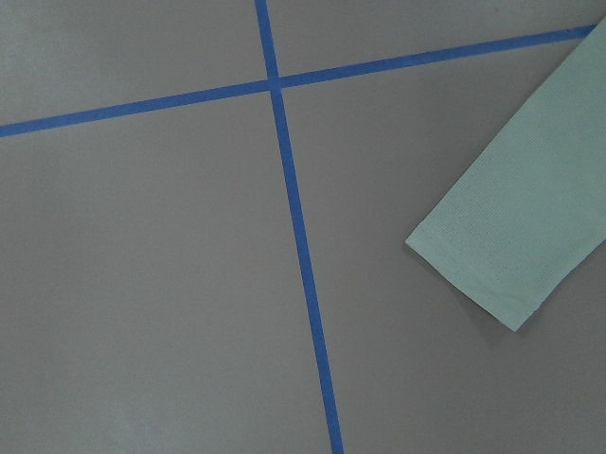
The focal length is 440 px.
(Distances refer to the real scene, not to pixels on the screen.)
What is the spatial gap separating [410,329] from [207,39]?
1.012 feet

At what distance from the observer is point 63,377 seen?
14.88 inches

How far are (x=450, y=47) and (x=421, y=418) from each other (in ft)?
1.060

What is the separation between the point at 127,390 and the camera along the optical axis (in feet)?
1.239

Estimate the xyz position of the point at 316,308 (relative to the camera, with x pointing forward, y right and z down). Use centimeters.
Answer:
(37.9, 1.1, 6.8)

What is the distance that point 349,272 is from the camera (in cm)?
38.0

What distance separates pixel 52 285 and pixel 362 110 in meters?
0.308

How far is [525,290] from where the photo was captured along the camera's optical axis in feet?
1.241

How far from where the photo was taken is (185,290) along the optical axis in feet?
1.246

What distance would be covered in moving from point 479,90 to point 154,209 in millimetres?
302

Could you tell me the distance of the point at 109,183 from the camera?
382mm

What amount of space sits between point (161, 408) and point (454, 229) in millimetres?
294

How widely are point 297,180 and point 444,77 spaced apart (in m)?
0.157

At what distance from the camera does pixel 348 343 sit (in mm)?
378

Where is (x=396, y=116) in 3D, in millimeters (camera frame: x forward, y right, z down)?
(384, 81, -98)

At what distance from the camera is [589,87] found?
38.4 cm

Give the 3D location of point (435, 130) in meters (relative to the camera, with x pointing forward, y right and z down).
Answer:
(0.384, 0.115, -0.087)

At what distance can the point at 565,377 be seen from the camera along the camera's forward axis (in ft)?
1.235
